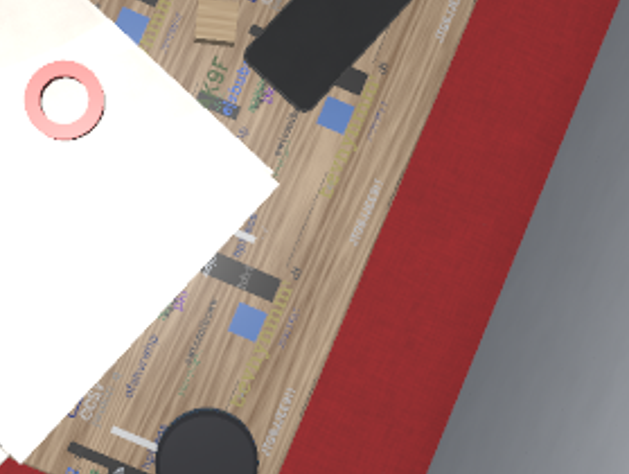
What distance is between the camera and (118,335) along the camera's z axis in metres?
1.061

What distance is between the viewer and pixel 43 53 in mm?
1059

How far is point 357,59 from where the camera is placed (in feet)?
4.481

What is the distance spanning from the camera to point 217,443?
132.6cm

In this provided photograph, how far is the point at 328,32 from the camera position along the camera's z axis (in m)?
1.363

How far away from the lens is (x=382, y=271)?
2.050 meters

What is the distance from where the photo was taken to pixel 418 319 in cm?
205.3
